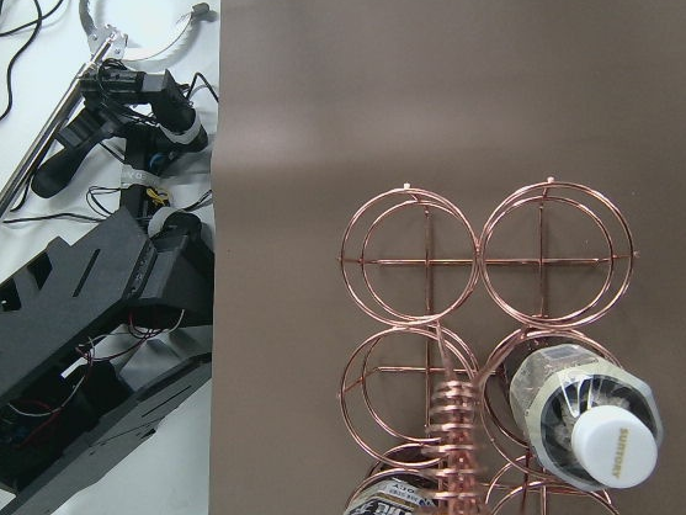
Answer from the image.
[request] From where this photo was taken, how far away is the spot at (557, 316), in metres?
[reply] 0.439 metres.
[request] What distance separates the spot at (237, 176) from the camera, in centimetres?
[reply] 51.4 centimetres.
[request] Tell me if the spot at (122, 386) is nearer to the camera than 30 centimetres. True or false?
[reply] False.
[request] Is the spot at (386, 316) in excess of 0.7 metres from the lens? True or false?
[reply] False.
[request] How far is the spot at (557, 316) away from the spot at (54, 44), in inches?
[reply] 25.6 inches.
